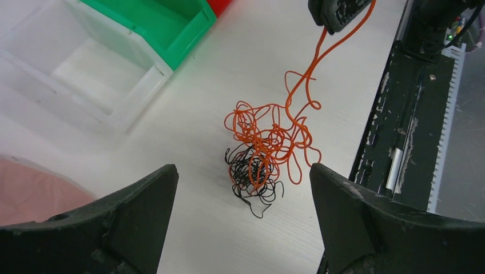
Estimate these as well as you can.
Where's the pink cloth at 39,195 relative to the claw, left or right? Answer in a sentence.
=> The side of the gripper that the pink cloth at 39,195 is on is the left.
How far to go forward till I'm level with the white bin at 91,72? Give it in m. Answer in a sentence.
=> The forward offset of the white bin at 91,72 from the gripper's fingertips along the gripper's axis is 0.251 m.
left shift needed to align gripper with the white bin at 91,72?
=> Yes
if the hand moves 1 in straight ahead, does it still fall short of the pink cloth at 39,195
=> Yes
